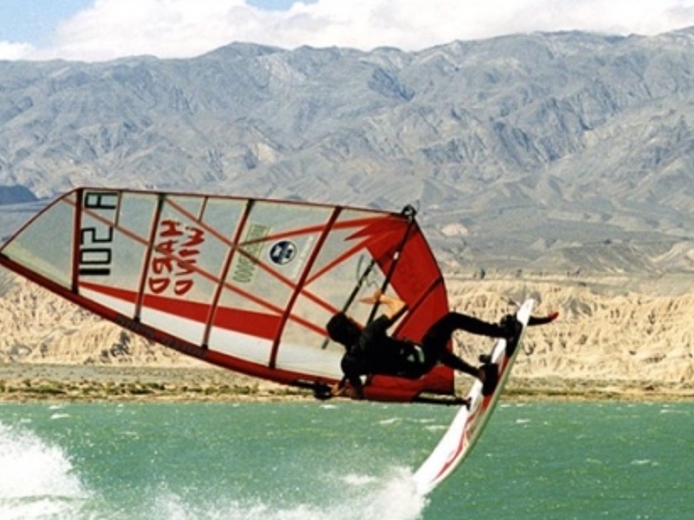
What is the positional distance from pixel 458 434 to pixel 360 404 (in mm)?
52667

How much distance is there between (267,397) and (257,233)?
6051 centimetres

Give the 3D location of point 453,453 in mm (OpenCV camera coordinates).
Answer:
(1298, 2360, 20212)

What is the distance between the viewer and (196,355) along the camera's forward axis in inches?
723

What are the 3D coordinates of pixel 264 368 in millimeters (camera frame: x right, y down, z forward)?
(-940, 1237, 18806)

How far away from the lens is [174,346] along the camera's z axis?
18.2 meters

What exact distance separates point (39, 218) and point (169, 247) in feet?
5.57

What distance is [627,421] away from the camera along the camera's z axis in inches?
2322

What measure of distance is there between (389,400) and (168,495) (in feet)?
47.2

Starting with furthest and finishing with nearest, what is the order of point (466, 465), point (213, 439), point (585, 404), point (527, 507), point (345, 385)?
point (585, 404)
point (213, 439)
point (466, 465)
point (527, 507)
point (345, 385)

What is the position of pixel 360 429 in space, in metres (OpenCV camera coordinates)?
(0.45, 5.61, 54.75)

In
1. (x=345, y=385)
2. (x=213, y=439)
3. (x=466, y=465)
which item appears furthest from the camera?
(x=213, y=439)

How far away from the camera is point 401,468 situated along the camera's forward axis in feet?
128

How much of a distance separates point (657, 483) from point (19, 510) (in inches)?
525

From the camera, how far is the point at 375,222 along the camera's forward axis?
18216 millimetres

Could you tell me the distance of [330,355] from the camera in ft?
61.9

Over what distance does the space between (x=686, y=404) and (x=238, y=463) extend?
127 feet

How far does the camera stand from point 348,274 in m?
18.6

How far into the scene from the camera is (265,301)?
743 inches

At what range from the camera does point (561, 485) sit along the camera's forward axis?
34.1 meters

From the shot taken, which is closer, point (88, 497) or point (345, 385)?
point (345, 385)

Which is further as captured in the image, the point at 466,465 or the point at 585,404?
the point at 585,404

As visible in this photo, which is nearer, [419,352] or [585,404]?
[419,352]
